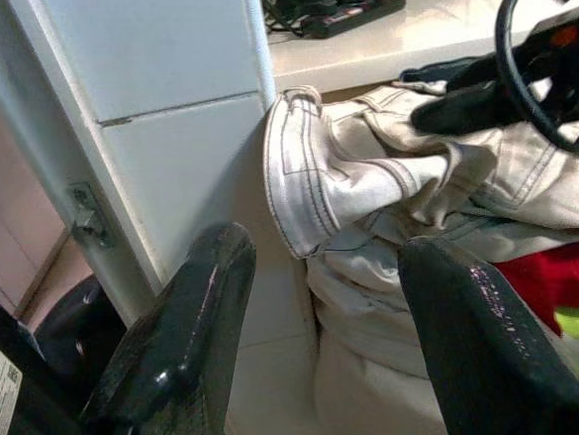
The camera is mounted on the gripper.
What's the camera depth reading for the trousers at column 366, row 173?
25.8cm

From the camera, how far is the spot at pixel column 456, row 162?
25.9cm

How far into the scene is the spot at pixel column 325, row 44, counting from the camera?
69.6cm

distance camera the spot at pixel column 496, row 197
28.7cm

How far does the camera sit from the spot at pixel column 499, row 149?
29.3cm

